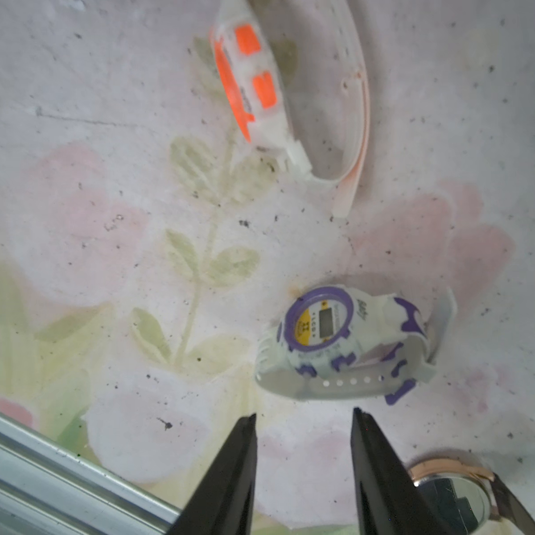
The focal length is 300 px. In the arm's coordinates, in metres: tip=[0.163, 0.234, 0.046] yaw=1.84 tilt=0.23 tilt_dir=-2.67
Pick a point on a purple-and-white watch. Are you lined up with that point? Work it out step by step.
Purple-and-white watch: at (319, 324)
Spot straight below the gripper: (306, 365)
Gap right in the picture ≈ 0.005 m
Gap up in the picture ≈ 0.028 m
Picture right, in the arm's axes = (cos(yaw), sin(yaw)) = (cos(1.84), sin(1.84)) = (-0.266, 0.964)
Picture up, in the arm's axes = (-sin(yaw), cos(yaw)) = (-0.964, -0.266)
Move = gap right · picture right + gap up · picture up = 0.005 · (-0.266, 0.964) + 0.028 · (-0.964, -0.266) = (-0.028, -0.003) m
Goal = tip + move = (0.163, 0.234) + (-0.028, -0.003) = (0.135, 0.231) m
Length of the move = √((-0.028)² + (-0.003)²) = 0.028 m
Lined up (within 0.02 m)? 0.028 ≥ 0.02, so no
